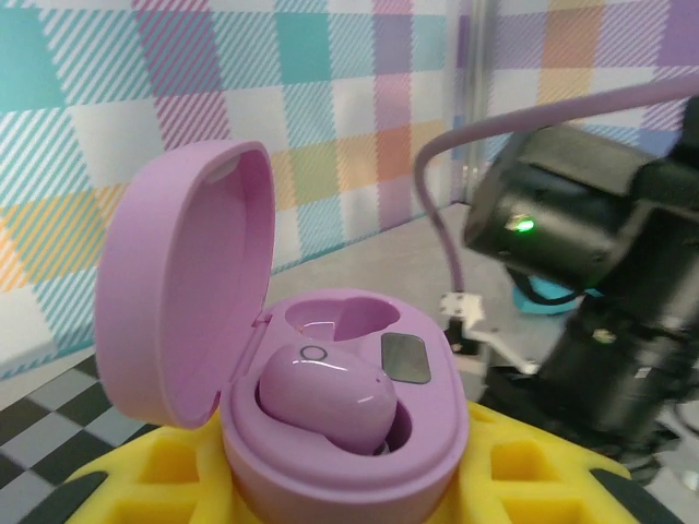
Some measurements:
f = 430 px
[request] What's the as-the-crow-flies distance from the pink charging case at 188,337 to the earbud at 319,388? In centimetres, please.
[reply] 2.8 centimetres
[request] What is the length of the earbud at 319,388 at its widest or tallest, whichever is longer? In centimetres, please.
[reply] 2.0 centimetres
